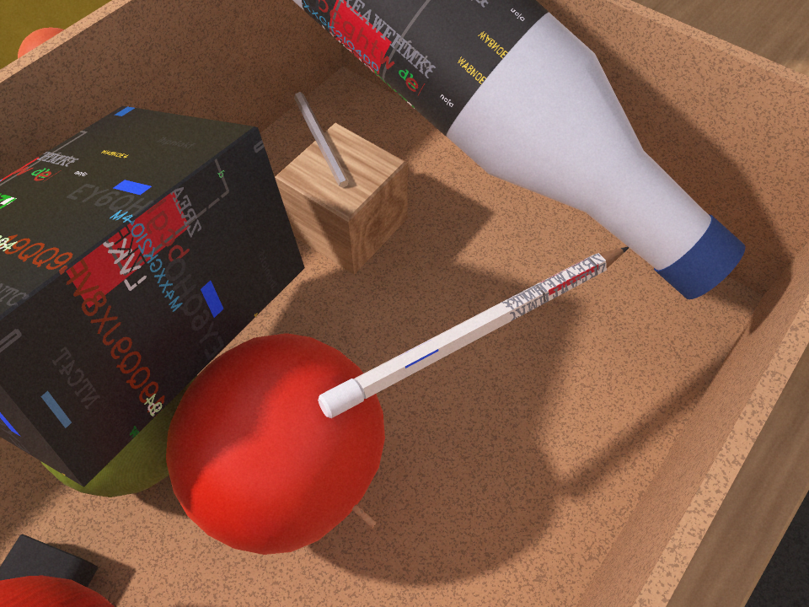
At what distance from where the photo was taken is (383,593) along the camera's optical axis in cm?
28.3

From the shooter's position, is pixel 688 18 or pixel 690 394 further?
pixel 688 18

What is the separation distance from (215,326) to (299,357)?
0.108 ft

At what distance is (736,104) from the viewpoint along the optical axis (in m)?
0.294

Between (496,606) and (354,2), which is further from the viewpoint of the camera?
(496,606)

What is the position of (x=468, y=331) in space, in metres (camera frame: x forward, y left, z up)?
(0.246, -0.023, -0.010)

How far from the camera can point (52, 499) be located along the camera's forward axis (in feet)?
0.994

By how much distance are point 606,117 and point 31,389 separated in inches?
8.22

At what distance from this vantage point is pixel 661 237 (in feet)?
0.862

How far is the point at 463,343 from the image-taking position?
0.246 meters

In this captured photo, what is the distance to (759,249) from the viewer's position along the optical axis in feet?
1.112

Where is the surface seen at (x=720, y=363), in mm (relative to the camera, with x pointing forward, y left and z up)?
(337, -154, -29)

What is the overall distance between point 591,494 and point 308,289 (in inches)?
6.69

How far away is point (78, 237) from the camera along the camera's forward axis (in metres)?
0.205

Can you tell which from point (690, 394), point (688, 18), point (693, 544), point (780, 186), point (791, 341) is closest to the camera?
point (693, 544)

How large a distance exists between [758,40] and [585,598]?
0.394m

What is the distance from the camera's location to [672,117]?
0.318m
